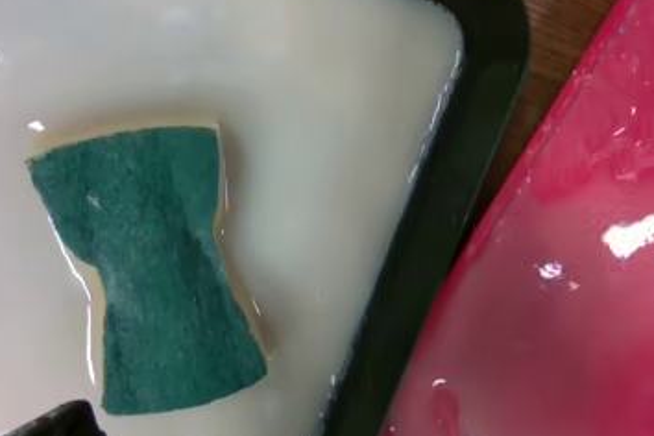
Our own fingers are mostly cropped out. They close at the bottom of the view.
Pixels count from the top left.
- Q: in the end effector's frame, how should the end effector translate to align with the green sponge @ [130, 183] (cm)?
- 8.2 centimetres left; 0.5 centimetres up
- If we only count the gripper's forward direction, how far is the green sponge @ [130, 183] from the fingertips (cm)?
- 9.3 centimetres
